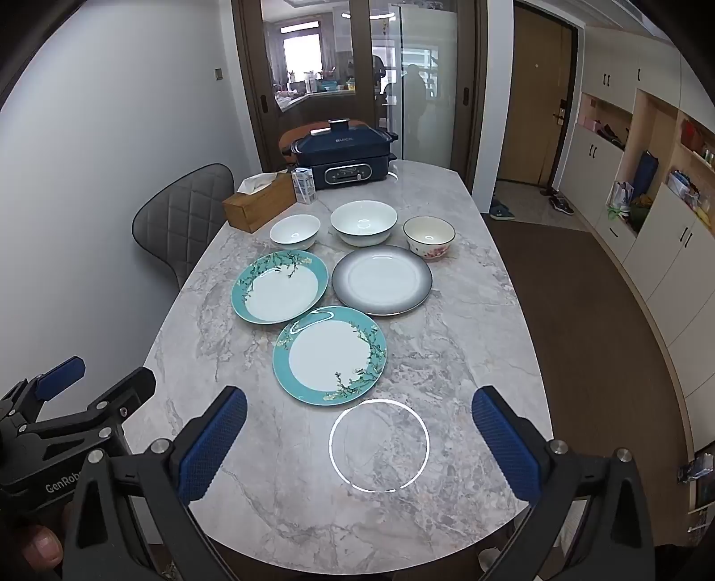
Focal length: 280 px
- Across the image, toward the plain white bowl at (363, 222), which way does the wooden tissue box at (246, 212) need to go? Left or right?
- Right
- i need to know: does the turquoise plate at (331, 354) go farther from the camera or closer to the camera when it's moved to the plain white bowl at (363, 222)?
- Farther
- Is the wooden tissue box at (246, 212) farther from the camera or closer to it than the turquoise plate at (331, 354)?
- Farther
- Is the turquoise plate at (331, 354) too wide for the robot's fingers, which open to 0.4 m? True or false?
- False
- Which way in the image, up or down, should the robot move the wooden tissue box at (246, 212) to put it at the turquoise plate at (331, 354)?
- Down
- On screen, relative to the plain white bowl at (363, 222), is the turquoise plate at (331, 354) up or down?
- Down
